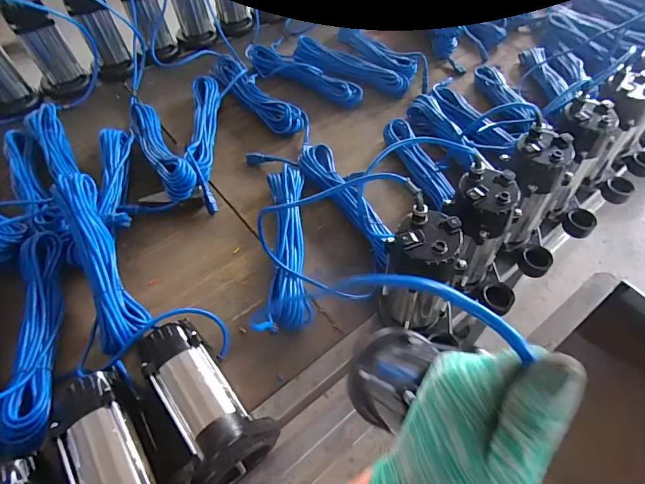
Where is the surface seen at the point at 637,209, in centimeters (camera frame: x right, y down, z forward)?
(158.5, -16.5, 183.8)

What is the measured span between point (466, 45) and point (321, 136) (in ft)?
1.875

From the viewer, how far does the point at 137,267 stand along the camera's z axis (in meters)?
0.806

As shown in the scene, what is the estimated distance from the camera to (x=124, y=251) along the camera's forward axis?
81.9 centimetres

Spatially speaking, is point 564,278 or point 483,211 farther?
point 564,278

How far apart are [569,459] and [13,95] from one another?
1604mm

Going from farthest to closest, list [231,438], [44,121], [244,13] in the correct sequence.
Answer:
[244,13]
[44,121]
[231,438]

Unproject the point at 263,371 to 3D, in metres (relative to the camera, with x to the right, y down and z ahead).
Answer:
(-0.095, 0.215, 0.654)

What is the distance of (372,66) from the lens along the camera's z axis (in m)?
1.091

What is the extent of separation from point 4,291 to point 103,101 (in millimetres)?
589

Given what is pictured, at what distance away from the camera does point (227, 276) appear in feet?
2.505

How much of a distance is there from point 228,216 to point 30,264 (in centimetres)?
35.2

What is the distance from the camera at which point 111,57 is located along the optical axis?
3.712ft

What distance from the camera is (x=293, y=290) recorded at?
26.90 inches

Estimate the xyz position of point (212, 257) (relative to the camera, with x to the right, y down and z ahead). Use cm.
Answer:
(-21.5, 3.0, 78.8)

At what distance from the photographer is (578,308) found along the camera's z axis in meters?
0.684

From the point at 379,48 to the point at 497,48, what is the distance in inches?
15.97

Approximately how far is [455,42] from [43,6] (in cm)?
108.1

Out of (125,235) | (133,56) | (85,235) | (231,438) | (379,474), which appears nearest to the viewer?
(379,474)

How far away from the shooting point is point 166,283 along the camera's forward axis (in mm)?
769

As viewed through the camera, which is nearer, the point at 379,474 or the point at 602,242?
the point at 379,474

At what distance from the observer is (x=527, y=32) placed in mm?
1294

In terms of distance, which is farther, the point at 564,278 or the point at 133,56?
the point at 564,278
